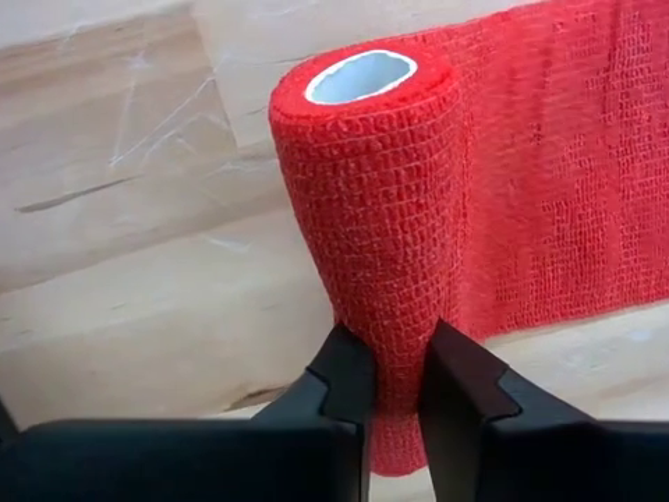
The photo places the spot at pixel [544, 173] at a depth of 13.3 centimeters.
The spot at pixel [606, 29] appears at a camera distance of 12.2 centimeters.
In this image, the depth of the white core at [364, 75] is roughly 8.4 centimeters.
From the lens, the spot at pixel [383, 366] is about 8.8 centimeters away.
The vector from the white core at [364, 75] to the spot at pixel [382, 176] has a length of 2.6 centimeters.
